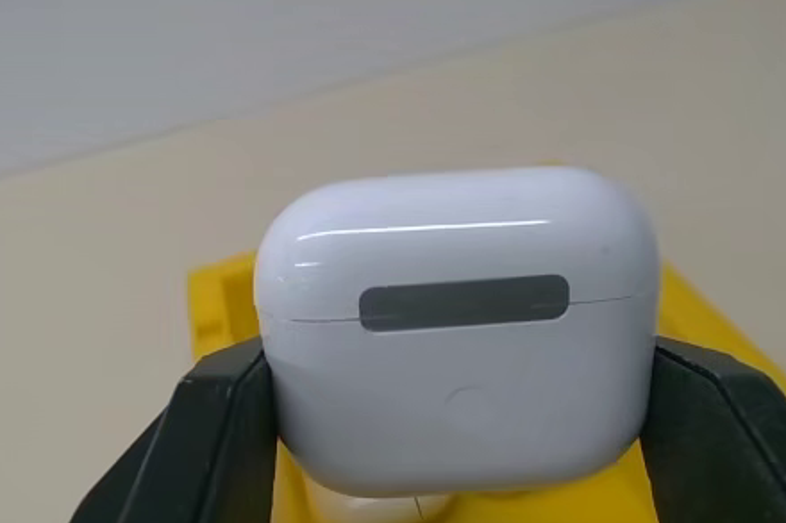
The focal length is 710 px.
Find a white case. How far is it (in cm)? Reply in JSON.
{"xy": [456, 320], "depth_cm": 8.3}
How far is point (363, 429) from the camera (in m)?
0.087
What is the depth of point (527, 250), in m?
0.080
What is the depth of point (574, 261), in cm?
8.0
